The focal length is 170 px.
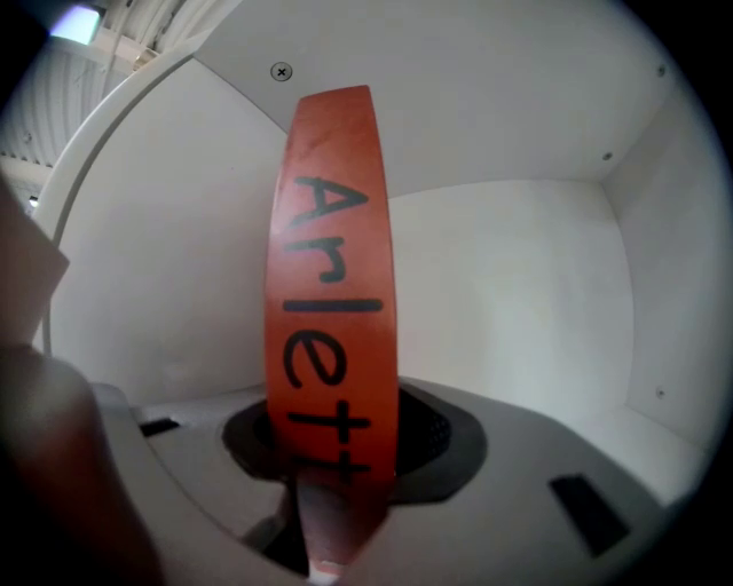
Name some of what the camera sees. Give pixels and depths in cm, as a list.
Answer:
- orange-red book [332, 275]: 5.5 cm

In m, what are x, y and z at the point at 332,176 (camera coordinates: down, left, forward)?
(-0.046, 0.012, 0.060)

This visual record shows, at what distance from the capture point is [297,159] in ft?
0.206

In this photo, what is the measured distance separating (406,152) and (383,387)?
0.632ft

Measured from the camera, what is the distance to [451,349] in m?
0.163

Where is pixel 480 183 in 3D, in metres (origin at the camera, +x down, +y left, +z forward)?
(-0.132, -0.143, 0.164)

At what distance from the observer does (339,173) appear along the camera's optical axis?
0.060m

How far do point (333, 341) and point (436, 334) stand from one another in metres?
0.149

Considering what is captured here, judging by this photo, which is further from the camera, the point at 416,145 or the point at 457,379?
the point at 457,379

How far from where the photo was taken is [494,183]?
158mm

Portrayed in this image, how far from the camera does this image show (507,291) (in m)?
0.146

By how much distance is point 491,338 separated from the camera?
0.487 ft

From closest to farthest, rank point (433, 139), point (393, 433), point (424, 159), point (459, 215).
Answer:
point (393, 433) → point (433, 139) → point (424, 159) → point (459, 215)

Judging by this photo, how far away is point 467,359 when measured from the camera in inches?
6.12

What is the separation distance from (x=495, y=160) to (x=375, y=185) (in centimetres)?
18.7

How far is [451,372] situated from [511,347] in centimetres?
6.7

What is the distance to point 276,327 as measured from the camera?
55 mm

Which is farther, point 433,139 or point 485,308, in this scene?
point 485,308
